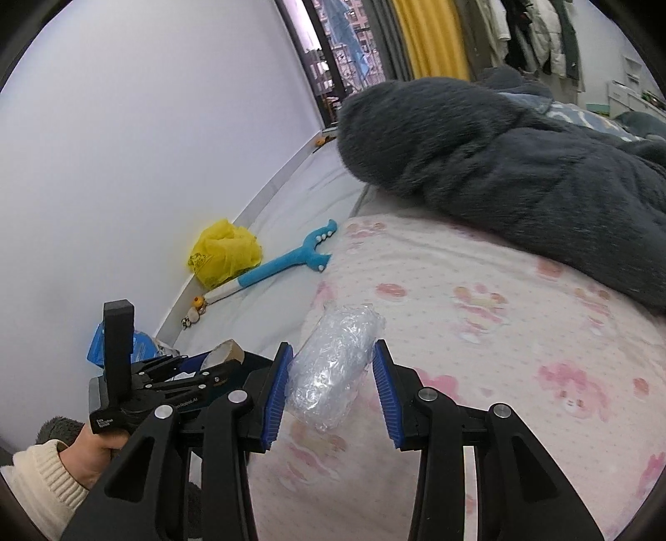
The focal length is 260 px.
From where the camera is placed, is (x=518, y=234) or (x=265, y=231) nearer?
(x=518, y=234)

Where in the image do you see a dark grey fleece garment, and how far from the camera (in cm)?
(520, 167), 18.3 cm

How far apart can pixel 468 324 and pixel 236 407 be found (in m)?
0.184

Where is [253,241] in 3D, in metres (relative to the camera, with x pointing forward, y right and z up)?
(1.071, -0.343, 0.169)

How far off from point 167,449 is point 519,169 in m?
0.307

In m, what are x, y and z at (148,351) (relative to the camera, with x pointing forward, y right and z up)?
(0.732, -0.672, -0.258)

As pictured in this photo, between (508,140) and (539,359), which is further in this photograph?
(508,140)

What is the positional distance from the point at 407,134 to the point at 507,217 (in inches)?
5.16

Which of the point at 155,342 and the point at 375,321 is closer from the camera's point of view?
the point at 375,321

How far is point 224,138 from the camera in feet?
3.675

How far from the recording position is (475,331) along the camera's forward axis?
18.0 centimetres

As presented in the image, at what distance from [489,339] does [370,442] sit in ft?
0.394

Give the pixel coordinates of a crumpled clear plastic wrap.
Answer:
[333, 368]

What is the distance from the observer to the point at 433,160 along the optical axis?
0.226 meters

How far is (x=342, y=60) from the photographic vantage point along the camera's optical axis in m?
2.178

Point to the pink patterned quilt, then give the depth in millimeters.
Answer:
[479, 354], 166 millimeters

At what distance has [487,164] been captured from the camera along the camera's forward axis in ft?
0.663

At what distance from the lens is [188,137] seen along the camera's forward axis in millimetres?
919

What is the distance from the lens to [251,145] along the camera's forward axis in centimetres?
132.0

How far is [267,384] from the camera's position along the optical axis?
8.4cm
